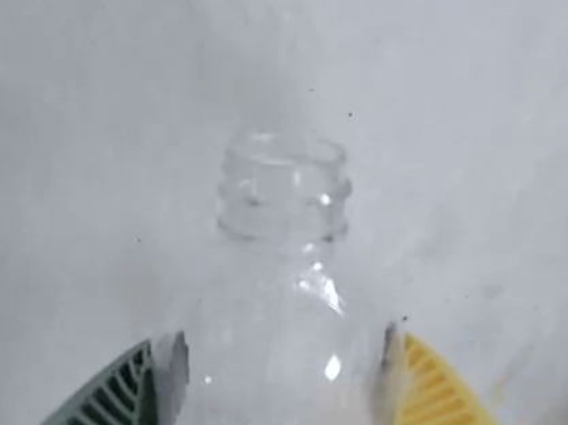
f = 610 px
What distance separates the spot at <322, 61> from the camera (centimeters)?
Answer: approx. 16.8 centimeters
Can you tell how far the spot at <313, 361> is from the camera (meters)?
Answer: approx. 0.153 meters
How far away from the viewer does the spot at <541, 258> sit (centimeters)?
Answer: approx. 17.8 centimeters
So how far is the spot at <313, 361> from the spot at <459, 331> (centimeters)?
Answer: approx. 4.9 centimeters
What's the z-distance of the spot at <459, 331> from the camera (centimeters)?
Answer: approx. 17.7 centimeters
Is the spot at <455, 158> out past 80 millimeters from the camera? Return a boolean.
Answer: true
